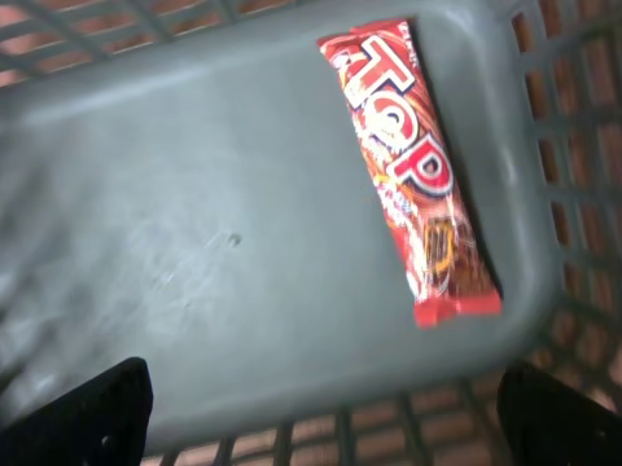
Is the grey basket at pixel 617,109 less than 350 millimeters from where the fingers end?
Yes.
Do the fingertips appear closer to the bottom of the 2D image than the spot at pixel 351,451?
No.
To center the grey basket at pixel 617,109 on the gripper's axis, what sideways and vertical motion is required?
Right: 129 millimeters / up: 41 millimeters.
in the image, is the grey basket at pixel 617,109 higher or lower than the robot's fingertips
Higher.
